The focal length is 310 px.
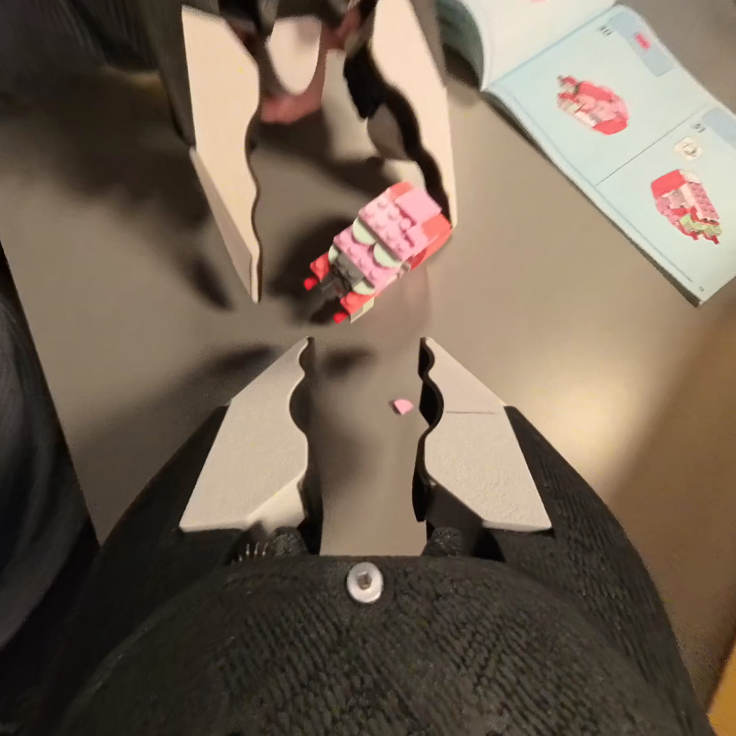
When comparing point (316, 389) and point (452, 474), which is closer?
point (452, 474)

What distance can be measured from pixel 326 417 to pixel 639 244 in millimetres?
219

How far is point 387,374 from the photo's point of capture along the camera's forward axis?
176 millimetres

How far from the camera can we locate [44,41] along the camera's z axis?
174mm

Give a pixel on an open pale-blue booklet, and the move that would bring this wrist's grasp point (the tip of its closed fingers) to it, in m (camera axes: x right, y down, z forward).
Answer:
(621, 131), offset (0.170, -0.145, 0.053)

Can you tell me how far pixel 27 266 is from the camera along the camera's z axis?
7.30 inches

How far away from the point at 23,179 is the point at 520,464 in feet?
1.042

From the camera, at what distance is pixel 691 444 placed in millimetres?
169

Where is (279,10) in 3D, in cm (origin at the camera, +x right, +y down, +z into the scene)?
(-3.5, -14.2, 12.3)

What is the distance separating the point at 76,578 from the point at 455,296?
354mm

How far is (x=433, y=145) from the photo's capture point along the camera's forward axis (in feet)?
0.511

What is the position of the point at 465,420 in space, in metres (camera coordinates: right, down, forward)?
(0.028, 0.015, 0.088)

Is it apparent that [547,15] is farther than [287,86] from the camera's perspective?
Yes

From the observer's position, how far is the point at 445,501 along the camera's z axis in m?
0.068

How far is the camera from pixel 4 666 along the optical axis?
9.07 inches

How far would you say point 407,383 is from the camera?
0.573ft

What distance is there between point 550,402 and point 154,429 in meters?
0.219

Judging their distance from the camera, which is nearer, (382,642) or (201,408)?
(382,642)
